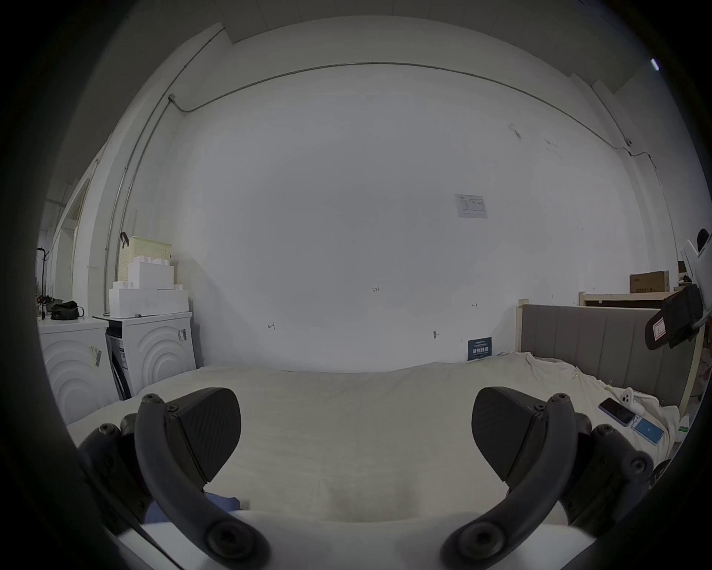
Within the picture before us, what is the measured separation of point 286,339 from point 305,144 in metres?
1.339

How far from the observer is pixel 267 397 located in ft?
2.479

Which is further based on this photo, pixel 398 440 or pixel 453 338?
pixel 453 338

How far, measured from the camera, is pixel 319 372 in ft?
3.685

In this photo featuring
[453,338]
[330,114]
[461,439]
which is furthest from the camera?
[330,114]

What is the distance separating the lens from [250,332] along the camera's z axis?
1.222 meters

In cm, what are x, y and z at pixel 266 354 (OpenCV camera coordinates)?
(-57.1, 43.3, 120.8)

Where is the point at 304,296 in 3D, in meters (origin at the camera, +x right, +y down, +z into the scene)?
(-0.309, 0.062, 1.213)

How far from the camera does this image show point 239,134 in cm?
130.4

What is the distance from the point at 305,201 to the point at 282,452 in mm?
1283

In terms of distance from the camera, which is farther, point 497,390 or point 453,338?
point 453,338

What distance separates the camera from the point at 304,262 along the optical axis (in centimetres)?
122.2

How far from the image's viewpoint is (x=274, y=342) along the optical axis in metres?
1.209

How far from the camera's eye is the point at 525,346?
974 millimetres

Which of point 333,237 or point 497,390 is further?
point 333,237

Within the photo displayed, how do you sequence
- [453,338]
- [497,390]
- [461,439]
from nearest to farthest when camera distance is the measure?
1. [497,390]
2. [461,439]
3. [453,338]

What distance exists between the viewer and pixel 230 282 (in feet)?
4.085

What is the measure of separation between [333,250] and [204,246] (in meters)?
0.986

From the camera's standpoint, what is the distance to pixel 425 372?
1.015 meters

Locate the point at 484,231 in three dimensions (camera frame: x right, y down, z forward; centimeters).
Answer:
(83.1, -35.4, 117.7)

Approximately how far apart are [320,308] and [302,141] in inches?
47.31

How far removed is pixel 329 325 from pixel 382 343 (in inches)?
12.74

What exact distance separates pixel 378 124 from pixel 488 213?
1.009m
